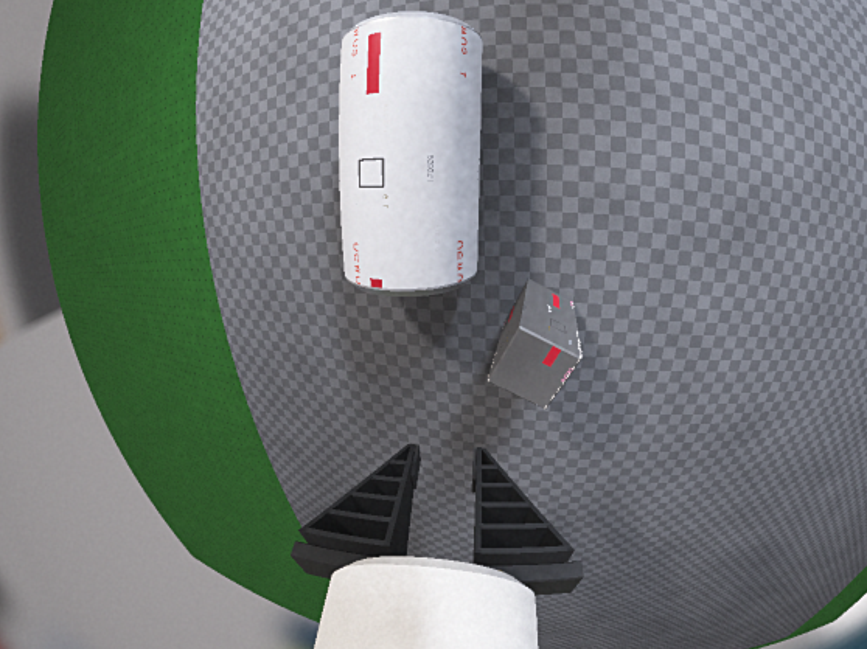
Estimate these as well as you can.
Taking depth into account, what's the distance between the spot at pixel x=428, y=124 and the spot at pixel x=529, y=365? 10 cm
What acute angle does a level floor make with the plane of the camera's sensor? 29°
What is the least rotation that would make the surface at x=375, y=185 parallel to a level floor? 4°
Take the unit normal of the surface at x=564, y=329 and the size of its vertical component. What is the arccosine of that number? 90°
